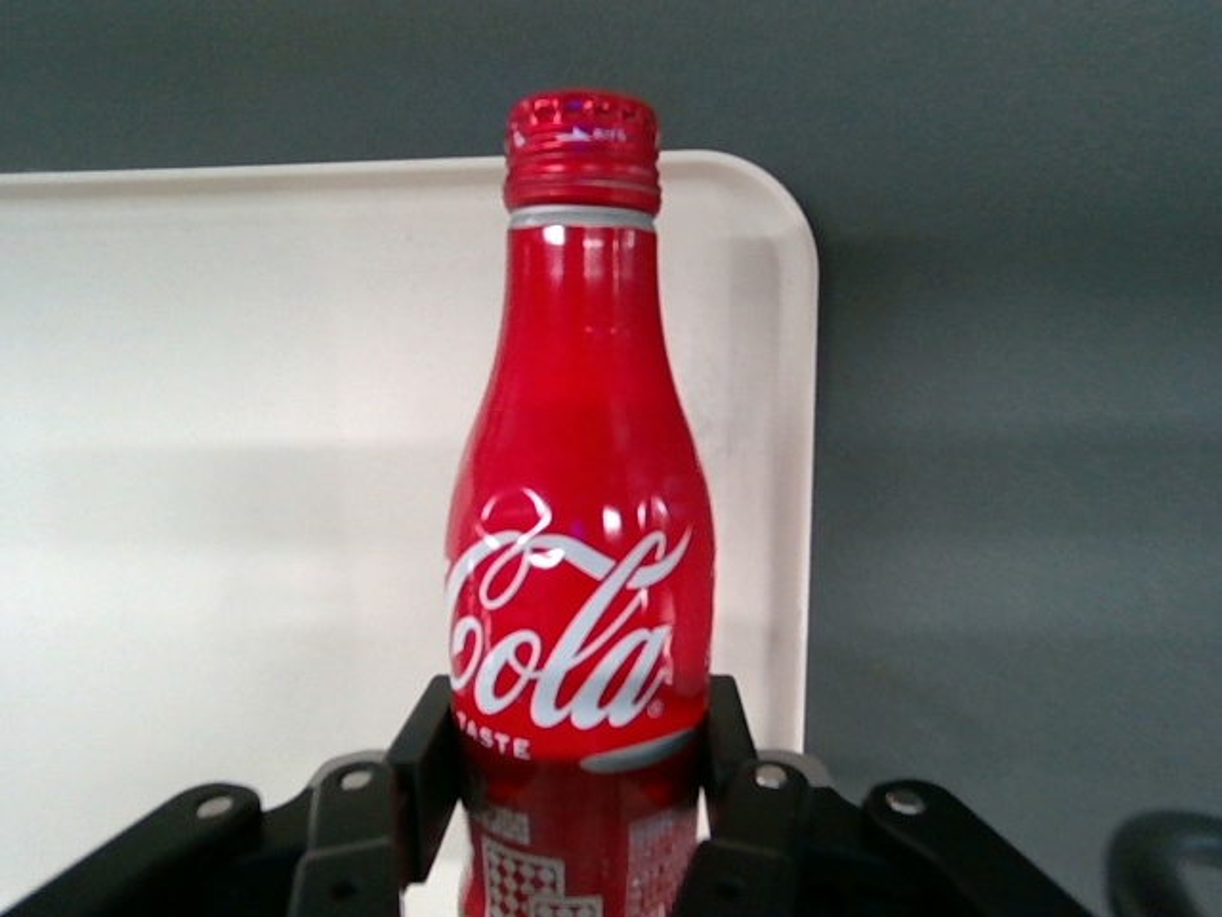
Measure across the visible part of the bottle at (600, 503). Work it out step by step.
Physical span ≈ 4.4 cm
Opposite edges: (453, 503), (709, 503)
Span in the image = 709 - 453 = 256 px
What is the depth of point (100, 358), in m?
0.242
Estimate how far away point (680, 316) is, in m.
0.220
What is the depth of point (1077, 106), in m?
0.203
